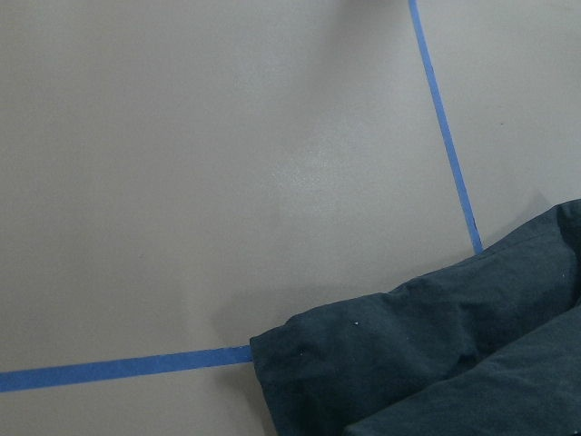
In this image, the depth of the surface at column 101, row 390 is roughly 0.23 m.
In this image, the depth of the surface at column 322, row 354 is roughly 0.25 m.
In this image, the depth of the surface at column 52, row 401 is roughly 0.22 m.
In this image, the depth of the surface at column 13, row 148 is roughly 0.26 m.
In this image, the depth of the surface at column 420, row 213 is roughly 0.34 m.
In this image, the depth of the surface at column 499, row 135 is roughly 0.40 m.
